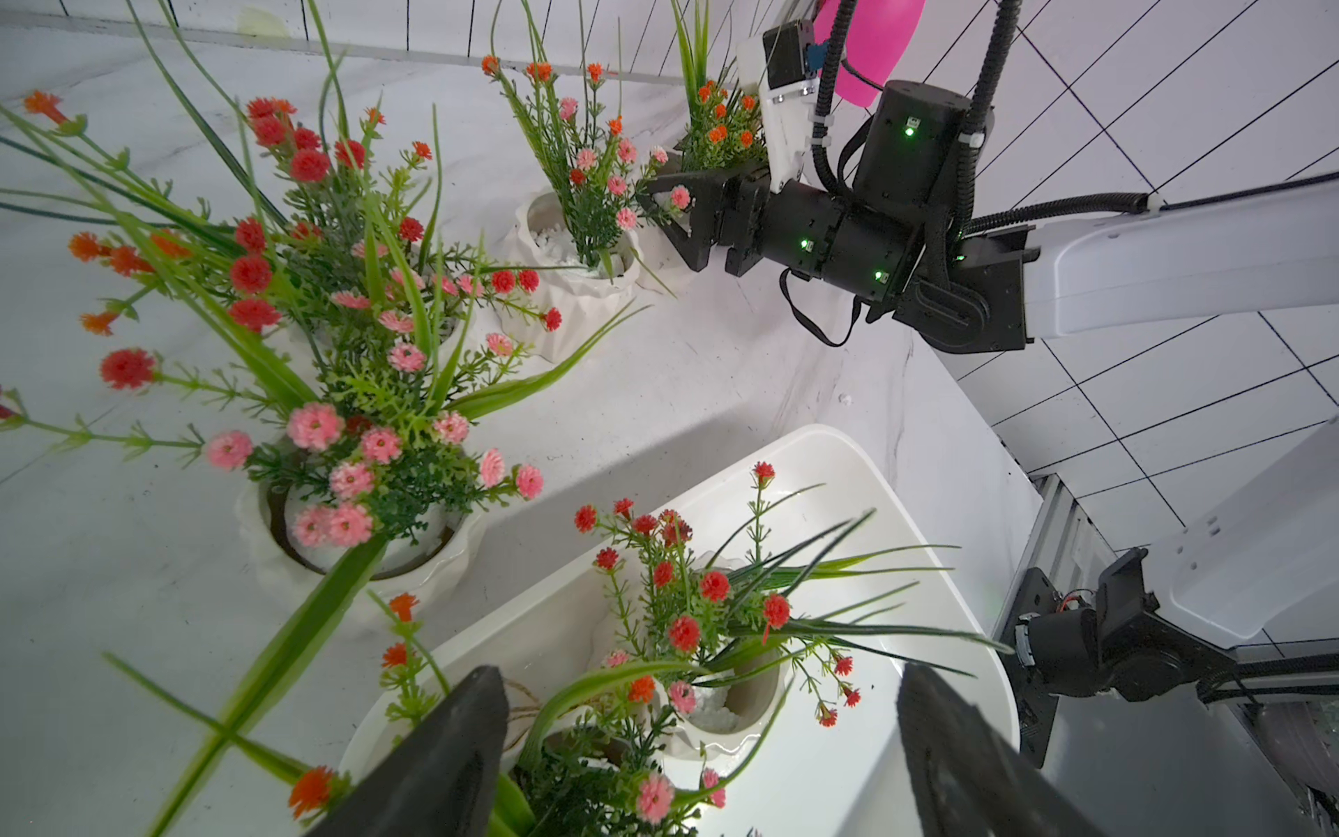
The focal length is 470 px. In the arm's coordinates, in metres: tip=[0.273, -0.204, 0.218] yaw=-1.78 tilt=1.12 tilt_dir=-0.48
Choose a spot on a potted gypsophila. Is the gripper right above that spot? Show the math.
Potted gypsophila: pixel (374, 480)
Spot straight below the gripper: (604, 702)
Error right in the picture ≈ -0.073 m
Error up in the picture ≈ 0.048 m
Picture right, in the arm's axes = (cos(yaw), sin(yaw)) = (cos(-1.78), sin(-1.78)) = (-0.208, -0.978)
Picture up, in the arm's axes = (-sin(yaw), cos(yaw)) = (0.978, -0.208)
Move = error right × picture right + error up × picture up = -0.073 × (-0.208, -0.978) + 0.048 × (0.978, -0.208) = (0.062, 0.061) m
Target = tip + move = (0.273, -0.204) + (0.062, 0.061) = (0.335, -0.143) m
Length of the move = √(0.062² + 0.061²) = 0.087 m
Lined up (within 0.02 m)? 0.087 ≥ 0.02, so no
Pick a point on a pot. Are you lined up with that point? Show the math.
Pot: pixel (588, 298)
Spot straight below the gripper: (604, 702)
Error right in the picture ≈ -0.007 m
Error up in the picture ≈ 0.215 m
Picture right, in the arm's axes = (cos(yaw), sin(yaw)) = (cos(-1.78), sin(-1.78)) = (-0.208, -0.978)
Picture up, in the arm's axes = (-sin(yaw), cos(yaw)) = (0.978, -0.208)
Move = error right × picture right + error up × picture up = -0.007 × (-0.208, -0.978) + 0.215 × (0.978, -0.208) = (0.212, -0.038) m
Target = tip + move = (0.273, -0.204) + (0.212, -0.038) = (0.485, -0.242) m
Length of the move = √(0.212² + (-0.038)²) = 0.215 m
Lined up (within 0.02 m)? 0.215 ≥ 0.02, so no
